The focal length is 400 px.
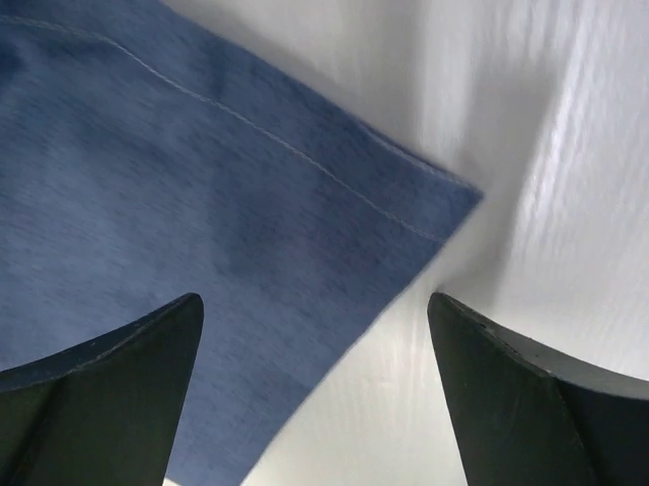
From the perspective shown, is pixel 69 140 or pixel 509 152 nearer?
pixel 509 152

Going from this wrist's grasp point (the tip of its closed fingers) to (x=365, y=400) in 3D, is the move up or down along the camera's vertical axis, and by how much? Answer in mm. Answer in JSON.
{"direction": "down", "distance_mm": 53}

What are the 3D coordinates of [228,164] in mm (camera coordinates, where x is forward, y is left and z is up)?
(134, 32, 28)

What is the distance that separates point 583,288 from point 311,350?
0.108 metres

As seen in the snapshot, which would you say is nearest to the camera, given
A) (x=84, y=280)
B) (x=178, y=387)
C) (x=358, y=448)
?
(x=178, y=387)

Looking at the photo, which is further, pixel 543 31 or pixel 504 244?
pixel 504 244

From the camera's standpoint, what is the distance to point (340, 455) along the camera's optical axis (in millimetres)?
221

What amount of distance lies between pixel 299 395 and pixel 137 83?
153 millimetres

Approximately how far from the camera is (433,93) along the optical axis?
0.107m

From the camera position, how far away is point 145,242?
162mm

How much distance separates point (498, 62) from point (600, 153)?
3.8cm

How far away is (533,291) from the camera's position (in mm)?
135

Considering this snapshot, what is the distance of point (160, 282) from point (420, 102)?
0.426ft

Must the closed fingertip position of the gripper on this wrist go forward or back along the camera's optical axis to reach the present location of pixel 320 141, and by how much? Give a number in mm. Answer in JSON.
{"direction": "back", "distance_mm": 27}

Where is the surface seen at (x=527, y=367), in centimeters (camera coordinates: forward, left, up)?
(8.3, -4.3, -2.5)

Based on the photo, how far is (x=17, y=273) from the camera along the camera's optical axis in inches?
7.47

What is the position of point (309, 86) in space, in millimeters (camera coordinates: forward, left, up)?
(114, 4, 46)

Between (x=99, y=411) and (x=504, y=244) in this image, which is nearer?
(x=99, y=411)

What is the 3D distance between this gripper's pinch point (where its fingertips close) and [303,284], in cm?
1.0

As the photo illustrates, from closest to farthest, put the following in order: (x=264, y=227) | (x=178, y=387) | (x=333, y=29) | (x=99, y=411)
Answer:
(x=99, y=411)
(x=333, y=29)
(x=178, y=387)
(x=264, y=227)

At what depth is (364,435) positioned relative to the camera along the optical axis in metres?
0.205

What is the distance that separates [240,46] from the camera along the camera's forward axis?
11.2cm

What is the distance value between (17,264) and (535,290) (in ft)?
0.733

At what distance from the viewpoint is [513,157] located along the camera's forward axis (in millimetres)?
111

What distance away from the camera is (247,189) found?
13.8cm

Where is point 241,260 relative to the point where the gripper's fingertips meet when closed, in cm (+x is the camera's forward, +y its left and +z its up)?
(0.7, 2.9, 1.5)

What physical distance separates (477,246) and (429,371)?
0.067m
